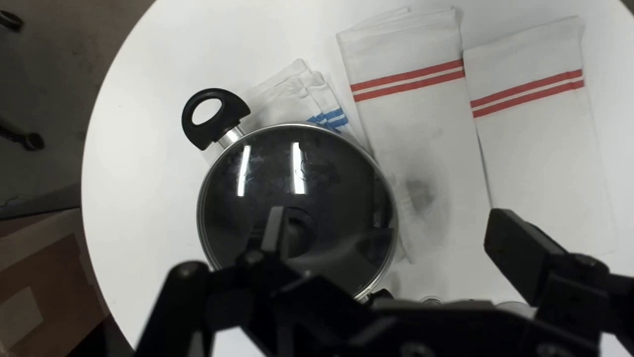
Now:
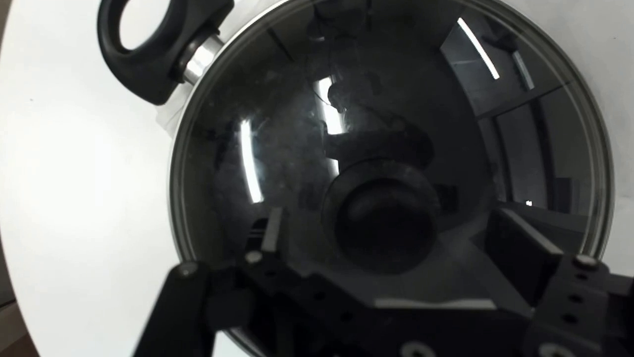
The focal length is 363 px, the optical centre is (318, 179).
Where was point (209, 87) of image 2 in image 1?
[229, 152]
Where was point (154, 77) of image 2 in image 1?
[203, 137]
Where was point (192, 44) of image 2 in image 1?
[226, 129]
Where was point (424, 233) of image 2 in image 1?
[303, 244]
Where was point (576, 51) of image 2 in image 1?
[432, 163]
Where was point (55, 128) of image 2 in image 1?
[129, 125]
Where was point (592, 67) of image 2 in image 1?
[438, 173]
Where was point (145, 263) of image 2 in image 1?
[165, 216]
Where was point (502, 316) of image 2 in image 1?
on the gripper
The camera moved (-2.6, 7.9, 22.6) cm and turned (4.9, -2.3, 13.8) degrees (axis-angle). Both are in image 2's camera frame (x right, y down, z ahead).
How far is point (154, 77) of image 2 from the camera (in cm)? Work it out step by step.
Same point in image 1: (203, 137)
Lens distortion: small
With the camera's turn undone = (203, 137) rotated by (-4.9, 2.3, -13.8) degrees = (216, 195)
Parallax in y = 195 - 77 = 118 px
Pixels from centre = 195 - 179 = 16 px
Depth = (focal length * move down - pixels from centre * move ahead) / parallax = (363 * 7.9 - 16 * 22.6) / 118 = (2867.7 - 361.6) / 118 = 2506.1 / 118 = 21.2 cm
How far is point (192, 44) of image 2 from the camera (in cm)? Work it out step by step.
Same point in image 1: (226, 129)
Lens distortion: small
With the camera's turn undone = (226, 129) rotated by (-4.9, 2.3, -13.8) degrees = (236, 182)
Parallax in y = 182 - 44 = 138 px
Pixels from centre = 182 - 179 = 3 px
Depth = (focal length * move down - pixels from centre * move ahead) / parallax = (363 * 7.9 - 3 * 22.6) / 138 = (2867.7 - 67.8) / 138 = 2799.9 / 138 = 20.3 cm
